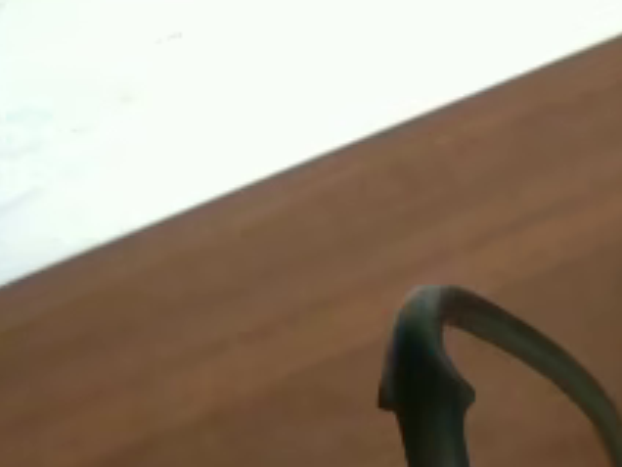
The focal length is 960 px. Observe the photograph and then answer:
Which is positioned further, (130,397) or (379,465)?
(130,397)

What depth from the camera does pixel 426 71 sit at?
65.4 cm

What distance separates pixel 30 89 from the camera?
57.4 centimetres

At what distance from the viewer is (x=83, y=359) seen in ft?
2.157

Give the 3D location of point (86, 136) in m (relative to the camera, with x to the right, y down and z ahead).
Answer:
(-0.131, -0.056, 0.615)

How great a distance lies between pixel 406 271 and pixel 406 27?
15.4 centimetres

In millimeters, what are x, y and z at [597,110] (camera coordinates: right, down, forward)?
(198, -86, 653)

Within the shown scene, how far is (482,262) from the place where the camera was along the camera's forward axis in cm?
61.6

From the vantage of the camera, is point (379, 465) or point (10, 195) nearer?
point (379, 465)

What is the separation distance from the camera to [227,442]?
1.968 ft

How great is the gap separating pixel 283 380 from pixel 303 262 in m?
0.084

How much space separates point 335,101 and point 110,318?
209mm

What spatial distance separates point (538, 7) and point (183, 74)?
23.4 centimetres

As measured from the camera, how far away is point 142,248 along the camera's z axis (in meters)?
0.691

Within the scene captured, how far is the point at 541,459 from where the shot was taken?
0.539 metres

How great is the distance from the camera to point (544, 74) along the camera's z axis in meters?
0.678

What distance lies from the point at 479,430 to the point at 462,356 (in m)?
0.050

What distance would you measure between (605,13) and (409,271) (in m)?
0.228

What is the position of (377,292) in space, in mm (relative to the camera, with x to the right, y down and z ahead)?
(44, 38, 625)

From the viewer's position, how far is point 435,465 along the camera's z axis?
8.6 cm
